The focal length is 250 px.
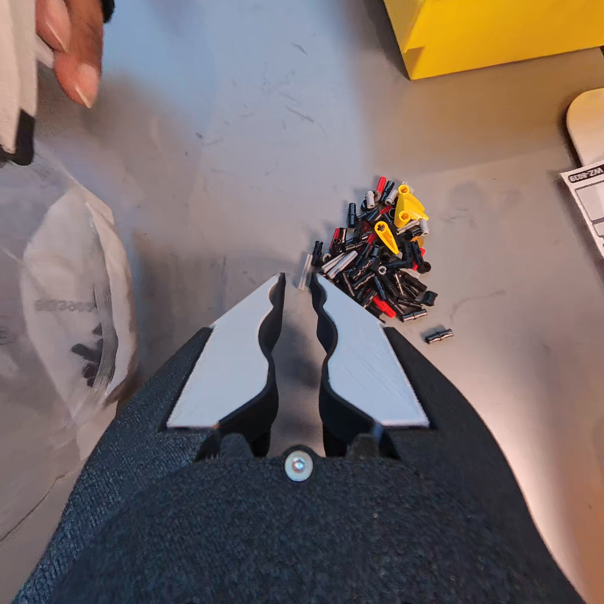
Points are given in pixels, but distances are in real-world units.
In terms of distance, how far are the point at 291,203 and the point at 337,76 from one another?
4.24 inches

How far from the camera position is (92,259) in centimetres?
11.7

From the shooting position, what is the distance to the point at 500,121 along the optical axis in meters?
0.186

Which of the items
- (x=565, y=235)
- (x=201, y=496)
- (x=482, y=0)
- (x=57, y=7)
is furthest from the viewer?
(x=565, y=235)

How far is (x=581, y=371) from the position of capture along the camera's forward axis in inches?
6.22

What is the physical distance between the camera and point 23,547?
0.445 ft

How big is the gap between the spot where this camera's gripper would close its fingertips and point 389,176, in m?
0.098

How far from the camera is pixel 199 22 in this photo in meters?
0.193

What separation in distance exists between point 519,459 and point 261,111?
0.281m

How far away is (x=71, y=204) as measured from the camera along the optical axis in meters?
0.111

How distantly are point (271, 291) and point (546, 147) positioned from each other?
0.229m

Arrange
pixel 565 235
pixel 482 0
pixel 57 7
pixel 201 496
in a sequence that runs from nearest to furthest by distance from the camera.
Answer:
1. pixel 201 496
2. pixel 57 7
3. pixel 482 0
4. pixel 565 235

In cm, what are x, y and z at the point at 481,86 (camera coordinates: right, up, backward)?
(13.5, 16.1, -19.0)

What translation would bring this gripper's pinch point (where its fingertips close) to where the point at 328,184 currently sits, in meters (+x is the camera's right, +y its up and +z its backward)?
(0.018, 0.067, -0.022)

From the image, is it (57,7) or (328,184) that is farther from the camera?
(328,184)

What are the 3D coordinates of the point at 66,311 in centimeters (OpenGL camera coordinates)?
(-9.6, -0.4, -10.3)

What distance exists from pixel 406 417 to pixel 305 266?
0.112 m

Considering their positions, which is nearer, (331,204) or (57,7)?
(57,7)

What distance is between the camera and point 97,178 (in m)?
0.171

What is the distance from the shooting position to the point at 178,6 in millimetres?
195

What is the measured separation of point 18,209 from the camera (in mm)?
93

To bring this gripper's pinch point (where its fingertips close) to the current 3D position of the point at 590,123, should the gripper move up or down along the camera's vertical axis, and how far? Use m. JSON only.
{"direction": "up", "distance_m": 0.114}

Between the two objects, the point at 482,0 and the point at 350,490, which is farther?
the point at 482,0

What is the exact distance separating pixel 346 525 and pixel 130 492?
0.140 ft

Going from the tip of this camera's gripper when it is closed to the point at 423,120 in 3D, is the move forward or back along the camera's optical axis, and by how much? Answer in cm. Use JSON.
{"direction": "forward", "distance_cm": 3.2}

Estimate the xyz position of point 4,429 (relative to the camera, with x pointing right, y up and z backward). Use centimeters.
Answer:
(-8.8, -3.7, -7.5)

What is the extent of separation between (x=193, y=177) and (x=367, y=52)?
16.4cm
